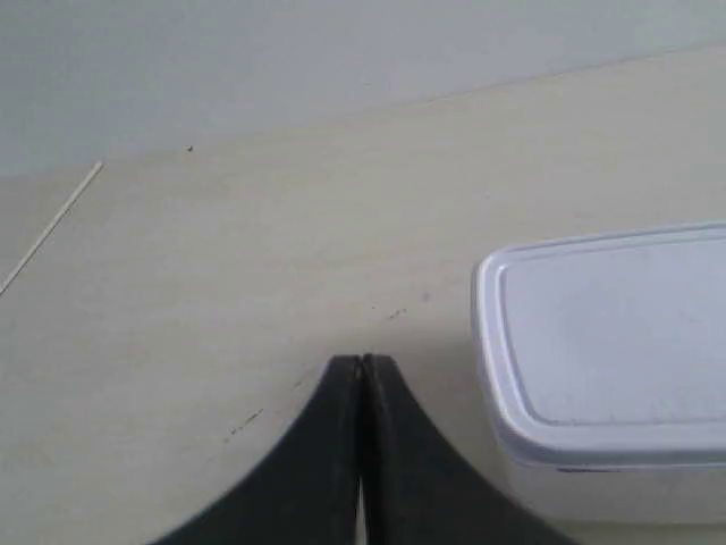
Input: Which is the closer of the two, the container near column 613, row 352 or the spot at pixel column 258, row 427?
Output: the container near column 613, row 352
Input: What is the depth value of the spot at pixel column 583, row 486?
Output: 220 mm
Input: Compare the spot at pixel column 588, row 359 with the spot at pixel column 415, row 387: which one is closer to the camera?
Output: the spot at pixel column 588, row 359
